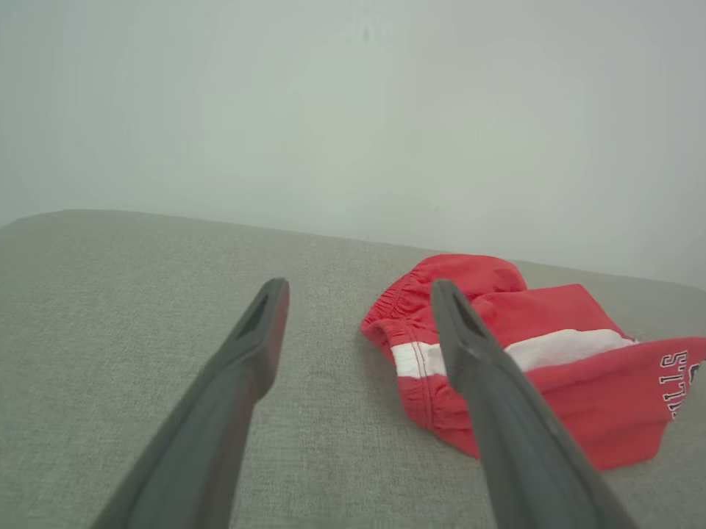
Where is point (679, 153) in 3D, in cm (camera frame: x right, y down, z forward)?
(59.2, -20.2, 63.5)

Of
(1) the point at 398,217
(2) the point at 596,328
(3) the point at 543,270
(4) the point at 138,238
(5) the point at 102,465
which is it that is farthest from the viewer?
(1) the point at 398,217

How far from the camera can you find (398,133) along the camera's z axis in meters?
0.57

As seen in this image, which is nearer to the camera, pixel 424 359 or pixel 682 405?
pixel 424 359

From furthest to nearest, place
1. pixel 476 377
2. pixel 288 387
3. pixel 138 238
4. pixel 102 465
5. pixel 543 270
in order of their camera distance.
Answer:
pixel 543 270, pixel 138 238, pixel 288 387, pixel 102 465, pixel 476 377

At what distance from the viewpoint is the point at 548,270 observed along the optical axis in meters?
0.50

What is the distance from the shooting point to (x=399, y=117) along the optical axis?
1.844 feet

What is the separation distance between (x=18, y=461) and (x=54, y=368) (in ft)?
0.20

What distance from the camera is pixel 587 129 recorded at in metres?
0.60

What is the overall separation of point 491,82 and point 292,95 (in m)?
0.31

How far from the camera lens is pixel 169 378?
0.751 ft

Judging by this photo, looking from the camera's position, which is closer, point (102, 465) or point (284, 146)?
point (102, 465)

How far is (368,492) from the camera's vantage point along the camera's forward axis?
19.4cm

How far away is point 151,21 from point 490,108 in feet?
1.69

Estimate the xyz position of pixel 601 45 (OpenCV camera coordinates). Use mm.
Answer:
(384, -337, 534)

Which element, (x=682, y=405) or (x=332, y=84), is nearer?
(x=682, y=405)

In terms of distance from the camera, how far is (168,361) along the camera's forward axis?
9.41 inches

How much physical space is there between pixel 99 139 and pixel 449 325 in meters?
0.65

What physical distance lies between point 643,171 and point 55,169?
39.99 inches

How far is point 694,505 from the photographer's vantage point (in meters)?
0.22

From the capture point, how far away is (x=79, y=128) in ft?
1.74

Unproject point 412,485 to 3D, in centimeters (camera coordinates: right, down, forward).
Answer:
(3.3, 12.2, 20.1)

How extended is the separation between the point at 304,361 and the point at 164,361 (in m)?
0.09
